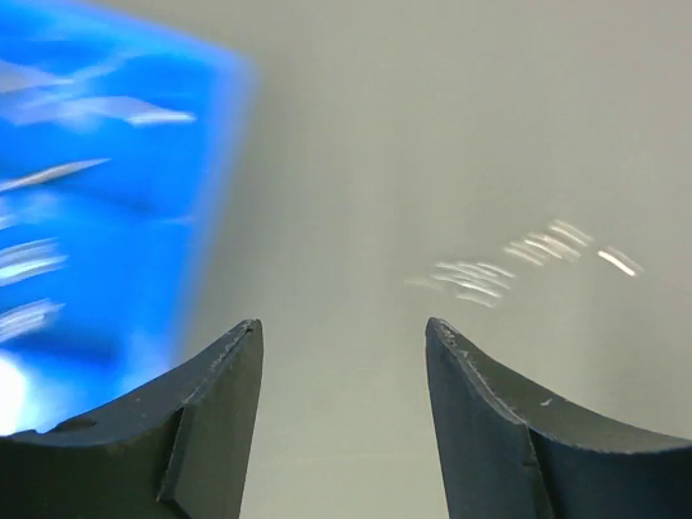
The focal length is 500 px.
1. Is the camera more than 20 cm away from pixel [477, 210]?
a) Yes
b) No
a
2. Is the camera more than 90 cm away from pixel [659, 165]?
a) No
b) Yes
a
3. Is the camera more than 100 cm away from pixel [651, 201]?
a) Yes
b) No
b
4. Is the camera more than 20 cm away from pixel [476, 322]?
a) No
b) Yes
b
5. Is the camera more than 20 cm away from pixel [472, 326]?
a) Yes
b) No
a
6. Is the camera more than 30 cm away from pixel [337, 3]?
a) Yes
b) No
a
